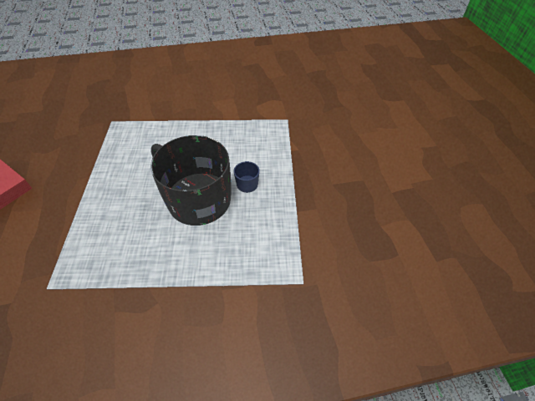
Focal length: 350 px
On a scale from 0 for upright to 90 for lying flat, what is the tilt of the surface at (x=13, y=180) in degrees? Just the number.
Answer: 89
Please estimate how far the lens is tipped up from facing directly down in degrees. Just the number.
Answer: 38
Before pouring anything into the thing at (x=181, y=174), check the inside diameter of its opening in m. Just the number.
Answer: 0.10
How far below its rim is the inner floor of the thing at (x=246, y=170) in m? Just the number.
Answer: 0.03
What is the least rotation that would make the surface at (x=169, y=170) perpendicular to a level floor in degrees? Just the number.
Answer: 3
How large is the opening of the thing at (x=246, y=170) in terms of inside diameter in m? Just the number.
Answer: 0.03
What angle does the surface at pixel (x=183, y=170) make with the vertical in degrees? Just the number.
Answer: 5
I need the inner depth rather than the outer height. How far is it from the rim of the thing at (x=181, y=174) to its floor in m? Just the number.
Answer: 0.07
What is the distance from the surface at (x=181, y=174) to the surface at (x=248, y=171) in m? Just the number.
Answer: 0.10
